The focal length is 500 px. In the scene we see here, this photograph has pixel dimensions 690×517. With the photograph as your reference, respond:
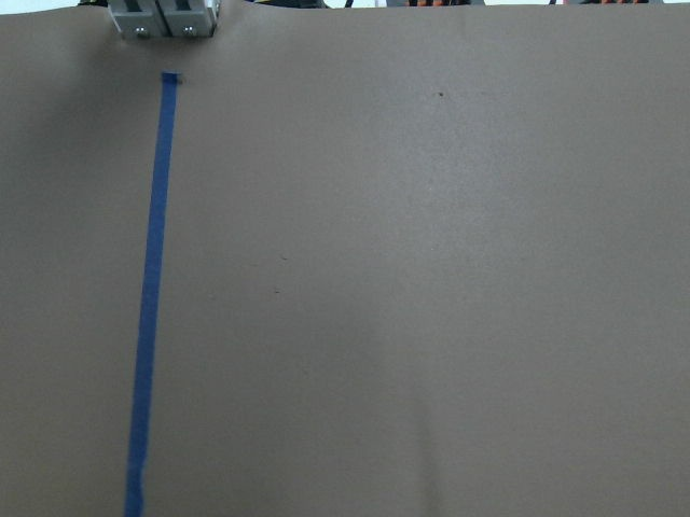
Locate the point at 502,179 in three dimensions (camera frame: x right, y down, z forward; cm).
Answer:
(10.2, -5.1, 32.5)

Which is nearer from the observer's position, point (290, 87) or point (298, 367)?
point (298, 367)

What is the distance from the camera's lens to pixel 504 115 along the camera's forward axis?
341 millimetres

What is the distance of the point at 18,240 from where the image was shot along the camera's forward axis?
11.91 inches

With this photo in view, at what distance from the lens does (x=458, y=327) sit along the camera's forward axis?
0.293m

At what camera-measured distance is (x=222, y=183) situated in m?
0.319

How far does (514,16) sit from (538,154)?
11.6 cm

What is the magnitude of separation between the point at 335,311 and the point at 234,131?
5.47 inches

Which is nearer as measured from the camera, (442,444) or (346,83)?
(442,444)

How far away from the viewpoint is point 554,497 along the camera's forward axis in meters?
0.265

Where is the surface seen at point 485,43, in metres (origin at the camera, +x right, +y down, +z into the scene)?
(0.101, -0.155, 0.360)

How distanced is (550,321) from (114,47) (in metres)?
0.343

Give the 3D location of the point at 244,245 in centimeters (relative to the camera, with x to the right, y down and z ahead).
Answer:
(-6.3, -0.7, 30.6)

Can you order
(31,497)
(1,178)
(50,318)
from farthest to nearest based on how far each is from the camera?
1. (1,178)
2. (50,318)
3. (31,497)

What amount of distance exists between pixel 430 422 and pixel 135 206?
0.220 m

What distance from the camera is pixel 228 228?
0.309 m

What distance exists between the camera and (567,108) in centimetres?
34.5

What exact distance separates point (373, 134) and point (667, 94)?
0.212 m

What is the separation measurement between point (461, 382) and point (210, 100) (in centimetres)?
24.4

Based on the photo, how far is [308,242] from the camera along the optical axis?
0.308 metres

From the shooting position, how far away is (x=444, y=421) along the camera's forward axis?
0.275 metres

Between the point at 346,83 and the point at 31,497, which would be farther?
the point at 346,83

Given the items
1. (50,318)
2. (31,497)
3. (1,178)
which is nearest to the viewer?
(31,497)
